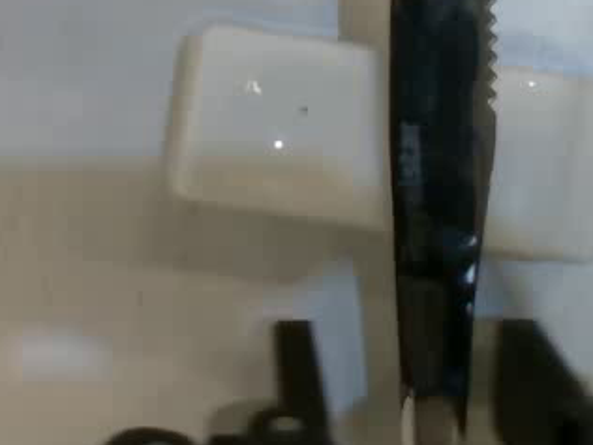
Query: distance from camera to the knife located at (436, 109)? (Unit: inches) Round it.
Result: 8 inches.
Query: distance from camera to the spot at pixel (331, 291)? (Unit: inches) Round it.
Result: 9 inches.
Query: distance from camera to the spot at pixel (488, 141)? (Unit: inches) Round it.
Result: 8 inches.
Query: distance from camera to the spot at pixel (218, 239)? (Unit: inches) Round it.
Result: 8 inches.
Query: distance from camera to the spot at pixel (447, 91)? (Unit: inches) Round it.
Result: 7 inches.
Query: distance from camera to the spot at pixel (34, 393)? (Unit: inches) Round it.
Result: 8 inches.
